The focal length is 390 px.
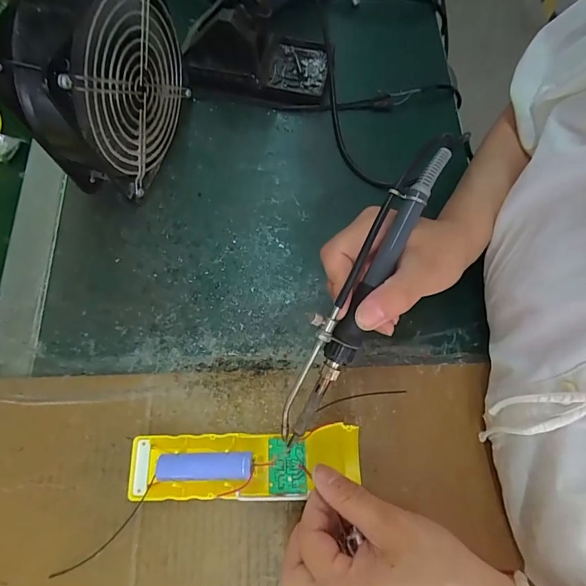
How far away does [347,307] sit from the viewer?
9.63 inches

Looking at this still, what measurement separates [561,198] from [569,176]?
13 mm

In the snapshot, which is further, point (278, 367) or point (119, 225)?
point (119, 225)

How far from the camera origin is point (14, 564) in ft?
0.856

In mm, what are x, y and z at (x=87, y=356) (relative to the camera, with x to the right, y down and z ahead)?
(-164, 51, 311)

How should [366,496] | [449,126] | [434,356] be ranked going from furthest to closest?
1. [449,126]
2. [434,356]
3. [366,496]

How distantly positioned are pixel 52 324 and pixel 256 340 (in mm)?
166

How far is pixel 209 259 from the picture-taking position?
342 mm

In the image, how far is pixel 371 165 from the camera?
0.452m

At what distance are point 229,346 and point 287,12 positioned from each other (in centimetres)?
30.7

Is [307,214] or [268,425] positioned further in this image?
[307,214]

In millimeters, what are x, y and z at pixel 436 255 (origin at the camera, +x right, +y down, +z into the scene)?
(94, -25, 254)

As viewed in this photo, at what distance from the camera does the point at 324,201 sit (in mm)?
367

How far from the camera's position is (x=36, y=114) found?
25.5 centimetres

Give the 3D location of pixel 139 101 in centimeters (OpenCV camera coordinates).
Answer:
(-11.7, -14.6, 29.6)

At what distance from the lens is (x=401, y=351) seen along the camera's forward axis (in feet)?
1.056

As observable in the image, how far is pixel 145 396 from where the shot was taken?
0.300 m

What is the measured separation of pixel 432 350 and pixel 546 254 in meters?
0.119

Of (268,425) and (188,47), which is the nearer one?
(268,425)

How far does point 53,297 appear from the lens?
0.322 meters

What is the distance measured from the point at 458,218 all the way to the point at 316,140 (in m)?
0.166

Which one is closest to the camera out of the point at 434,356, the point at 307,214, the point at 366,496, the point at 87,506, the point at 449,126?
the point at 366,496

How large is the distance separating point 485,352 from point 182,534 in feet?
0.878
